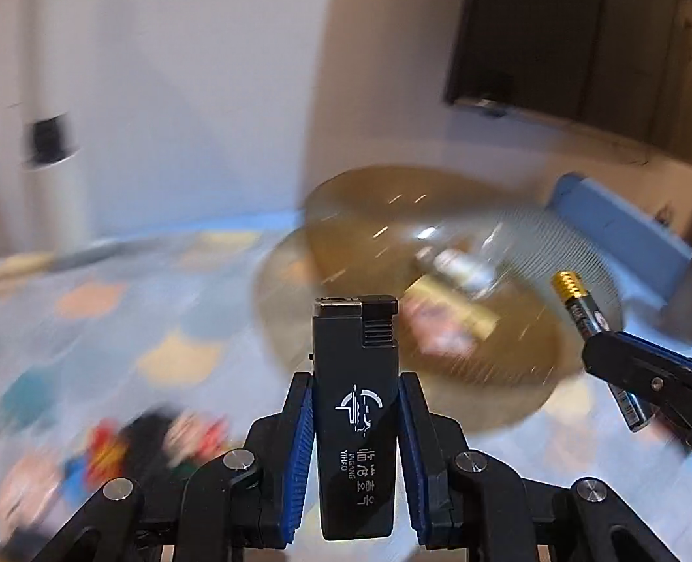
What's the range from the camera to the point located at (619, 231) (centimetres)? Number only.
49.2
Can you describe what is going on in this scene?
A black gripper holds up a dark lighter with white markings, while another gripper at the right holds a battery. Behind them, a translucent brownish bowl with a few items in it sits on a patterned cloth. Some colorful, blurry items lie at the lower left, and the background is a pale wall.
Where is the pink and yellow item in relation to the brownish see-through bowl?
The pink and yellow item is inside the bowl.
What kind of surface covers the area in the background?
A light blue patterned cloth
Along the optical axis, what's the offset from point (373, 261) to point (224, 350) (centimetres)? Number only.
-9.7
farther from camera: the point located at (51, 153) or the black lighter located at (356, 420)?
point located at (51, 153)
